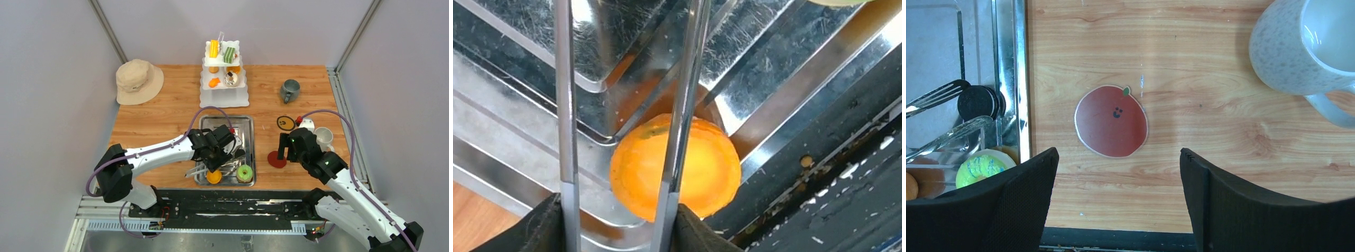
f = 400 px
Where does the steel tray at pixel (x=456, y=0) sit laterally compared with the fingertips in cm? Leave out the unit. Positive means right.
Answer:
-7.5
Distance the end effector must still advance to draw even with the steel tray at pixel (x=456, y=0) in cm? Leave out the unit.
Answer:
8.5
